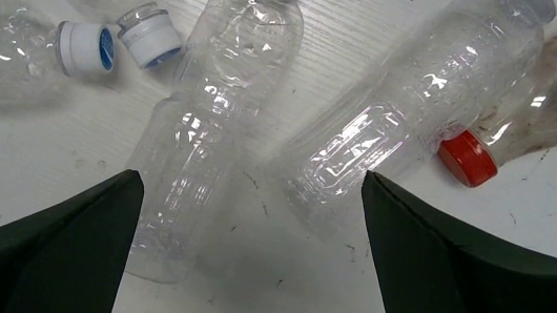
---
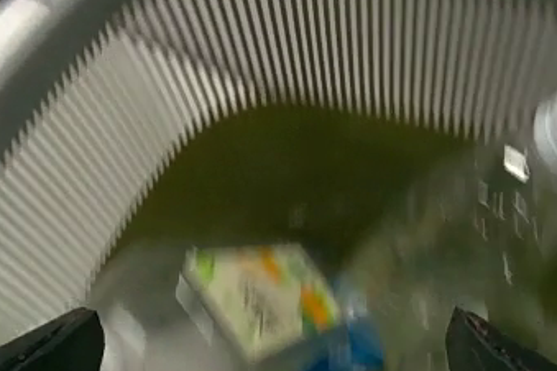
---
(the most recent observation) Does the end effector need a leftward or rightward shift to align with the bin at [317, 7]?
right
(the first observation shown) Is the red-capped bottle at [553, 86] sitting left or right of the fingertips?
right
